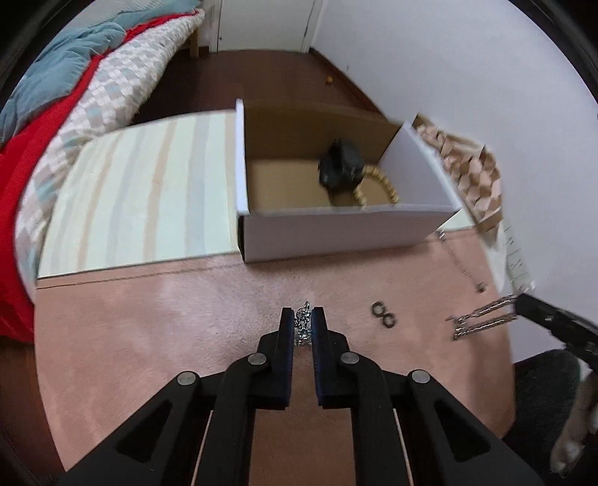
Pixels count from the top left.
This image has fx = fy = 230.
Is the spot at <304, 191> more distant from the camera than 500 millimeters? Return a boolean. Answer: False
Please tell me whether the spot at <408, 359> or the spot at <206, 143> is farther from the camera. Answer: the spot at <206, 143>
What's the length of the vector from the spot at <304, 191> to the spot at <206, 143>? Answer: Estimated: 129 millimeters.
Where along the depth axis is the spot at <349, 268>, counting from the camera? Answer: Approximately 196 millimeters.
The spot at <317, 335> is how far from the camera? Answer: About 93 millimeters.
